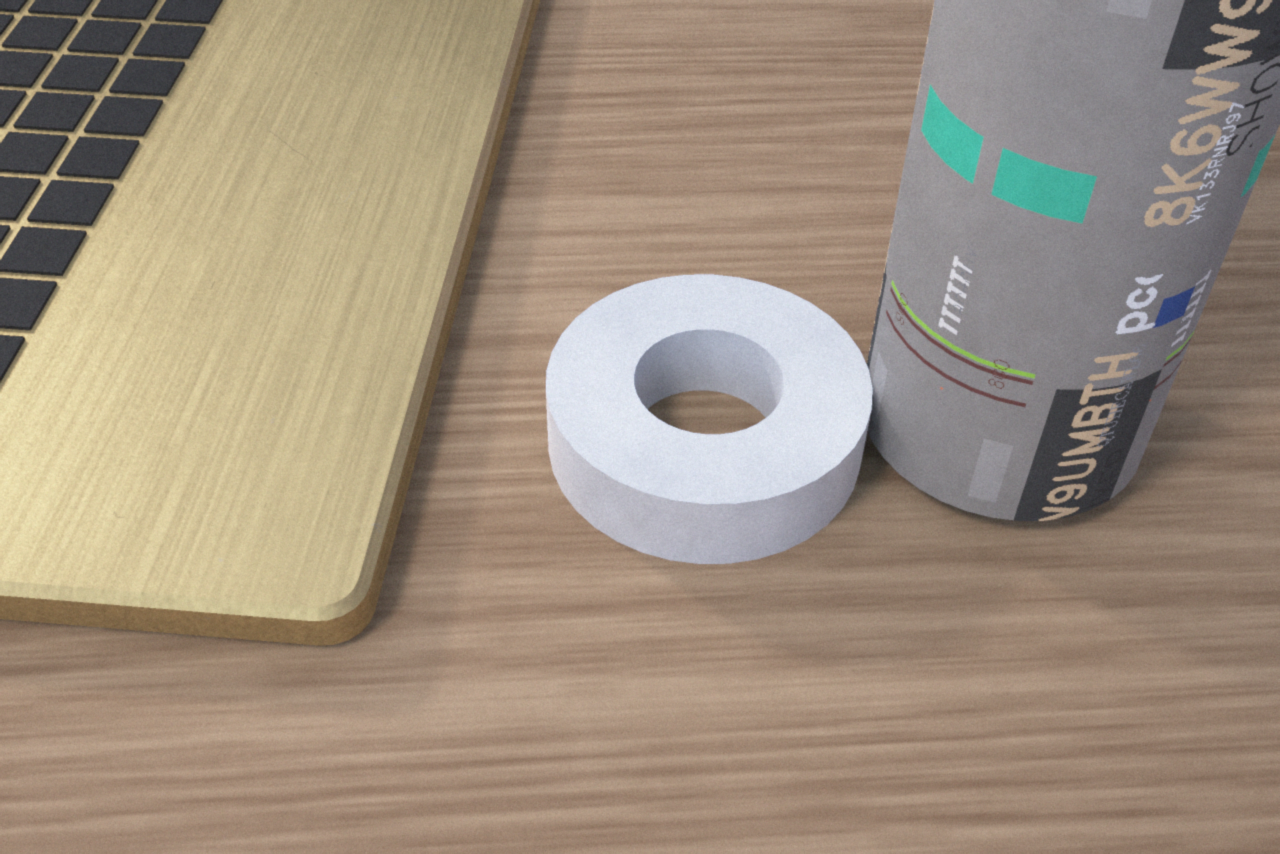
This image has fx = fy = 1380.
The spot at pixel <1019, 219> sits 235 millimeters from the camera.
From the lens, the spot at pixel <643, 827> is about 243 millimeters away.
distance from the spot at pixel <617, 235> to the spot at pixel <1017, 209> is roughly 142 millimeters
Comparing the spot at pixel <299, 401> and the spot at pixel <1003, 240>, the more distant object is the spot at pixel <299, 401>.
